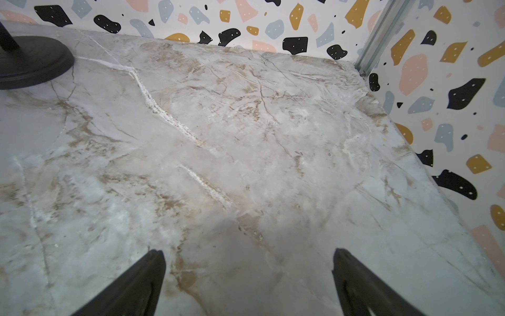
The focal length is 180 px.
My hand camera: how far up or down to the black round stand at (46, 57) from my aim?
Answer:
9.3 centimetres up.
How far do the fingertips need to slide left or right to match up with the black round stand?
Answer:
28.3 centimetres left.
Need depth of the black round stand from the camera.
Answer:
24.5 centimetres.
